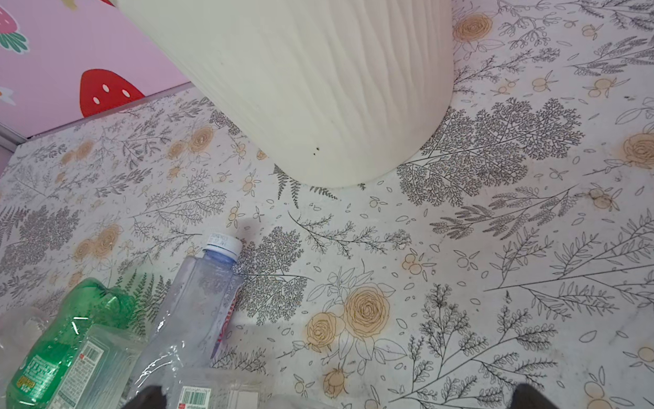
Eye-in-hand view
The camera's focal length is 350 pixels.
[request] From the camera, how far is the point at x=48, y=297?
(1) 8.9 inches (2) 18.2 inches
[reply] 2
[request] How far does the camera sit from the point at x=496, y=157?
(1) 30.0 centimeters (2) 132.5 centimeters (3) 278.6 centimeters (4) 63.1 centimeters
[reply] 1
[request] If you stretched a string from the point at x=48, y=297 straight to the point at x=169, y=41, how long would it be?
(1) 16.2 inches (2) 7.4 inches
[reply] 1
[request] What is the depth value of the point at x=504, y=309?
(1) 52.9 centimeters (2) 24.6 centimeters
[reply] 2
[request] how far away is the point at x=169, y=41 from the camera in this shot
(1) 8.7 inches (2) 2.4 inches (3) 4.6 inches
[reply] 1
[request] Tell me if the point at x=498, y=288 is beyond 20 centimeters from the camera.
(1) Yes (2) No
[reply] 1
